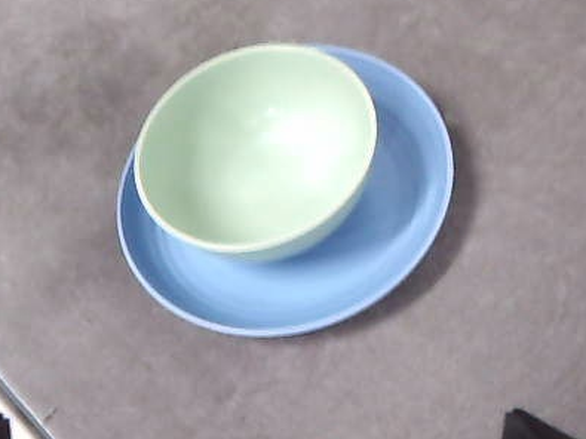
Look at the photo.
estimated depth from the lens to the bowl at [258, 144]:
0.420 meters
